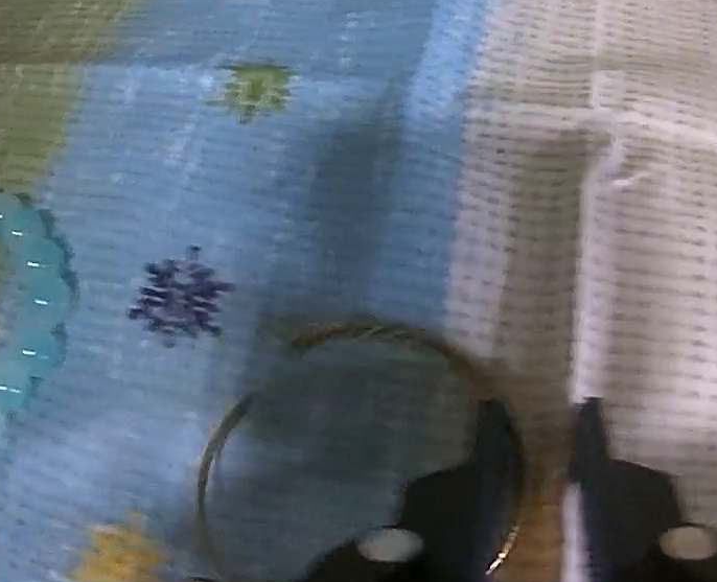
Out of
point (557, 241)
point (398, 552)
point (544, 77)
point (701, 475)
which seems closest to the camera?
point (398, 552)

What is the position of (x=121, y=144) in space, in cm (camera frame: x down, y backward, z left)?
(-3.7, -16.3, 6.6)

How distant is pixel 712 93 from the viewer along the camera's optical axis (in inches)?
6.01

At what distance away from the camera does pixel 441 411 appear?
12.5 centimetres

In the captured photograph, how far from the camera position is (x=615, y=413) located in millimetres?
120

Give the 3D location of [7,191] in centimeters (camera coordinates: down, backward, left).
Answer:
(-2.6, -16.2, 10.2)

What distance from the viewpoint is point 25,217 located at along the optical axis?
0.157m

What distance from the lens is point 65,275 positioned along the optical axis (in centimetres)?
14.8

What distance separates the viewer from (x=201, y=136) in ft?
0.527

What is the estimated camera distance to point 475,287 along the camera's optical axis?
135 mm

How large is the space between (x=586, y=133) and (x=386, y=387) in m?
0.080

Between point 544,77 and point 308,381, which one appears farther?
point 544,77

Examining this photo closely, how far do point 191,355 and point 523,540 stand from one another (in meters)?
0.077

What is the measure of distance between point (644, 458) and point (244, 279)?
9.3 cm

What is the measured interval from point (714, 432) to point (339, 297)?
8.5 cm

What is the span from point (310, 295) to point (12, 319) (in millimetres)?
79

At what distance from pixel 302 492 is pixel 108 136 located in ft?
0.354

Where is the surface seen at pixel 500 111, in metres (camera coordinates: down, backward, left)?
(-0.045, -0.154, -0.034)

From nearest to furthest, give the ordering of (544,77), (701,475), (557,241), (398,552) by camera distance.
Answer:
(398,552) → (701,475) → (557,241) → (544,77)

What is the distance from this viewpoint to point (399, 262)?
0.458 feet

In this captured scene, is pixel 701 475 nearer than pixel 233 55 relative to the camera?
Yes

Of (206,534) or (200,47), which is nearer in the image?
(206,534)

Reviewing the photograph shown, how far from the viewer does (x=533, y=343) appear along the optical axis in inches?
5.06
